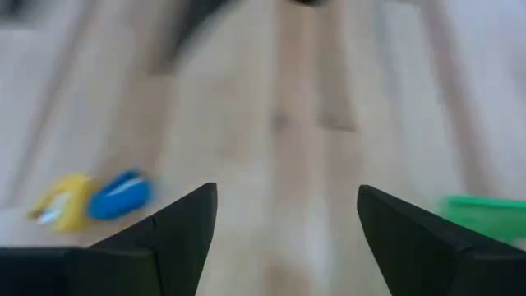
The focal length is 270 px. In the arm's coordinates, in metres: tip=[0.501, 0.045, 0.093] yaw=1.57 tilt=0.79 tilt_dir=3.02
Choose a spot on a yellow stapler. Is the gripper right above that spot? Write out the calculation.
Yellow stapler: pixel (59, 210)
Where the gripper would land: (260, 229)
Error right in the image: about -0.141 m
Error up in the image: about 0.010 m
Image right, in the arm's axes = (cos(yaw), sin(yaw)) = (cos(1.57), sin(1.57)) = (0.001, 1.000)
Image up, in the arm's axes = (-sin(yaw), cos(yaw)) = (-1.000, 0.001)
Move = error right * image right + error up * image up = -0.141 * (0.001, 1.000) + 0.010 * (-1.000, 0.001) = (-0.010, -0.141) m
Goal = tip + move = (0.501, 0.045) + (-0.010, -0.141) = (0.491, -0.096) m
Distance to move = sqrt((-0.010)^2 + (-0.141)^2) = 0.141 m
Lined up (within 0.02 m)? 0.141 >= 0.02, so no
